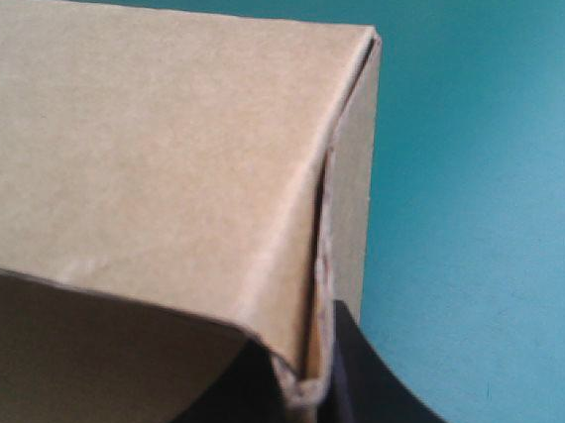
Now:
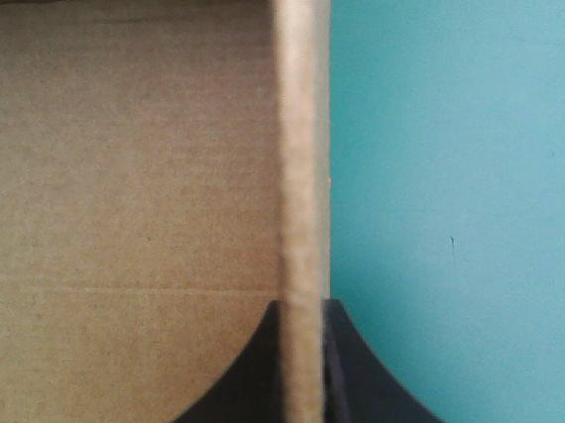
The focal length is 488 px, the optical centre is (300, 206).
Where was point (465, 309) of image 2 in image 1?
out of view
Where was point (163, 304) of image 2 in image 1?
out of view
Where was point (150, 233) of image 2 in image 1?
out of view
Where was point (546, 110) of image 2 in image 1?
out of view
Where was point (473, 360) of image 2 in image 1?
out of view
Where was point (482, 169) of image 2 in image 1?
out of view
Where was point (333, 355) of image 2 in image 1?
on the gripper
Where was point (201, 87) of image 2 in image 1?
out of view
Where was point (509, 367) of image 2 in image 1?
out of view
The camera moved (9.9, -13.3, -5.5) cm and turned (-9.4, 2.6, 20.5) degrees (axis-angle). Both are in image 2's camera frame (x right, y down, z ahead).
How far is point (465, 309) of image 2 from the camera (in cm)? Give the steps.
Same point in image 1: out of view, so can't triangulate
Depth: about 31.0 cm
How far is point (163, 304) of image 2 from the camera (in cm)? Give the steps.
Same point in image 1: out of view, so can't triangulate
Depth: about 16.5 cm
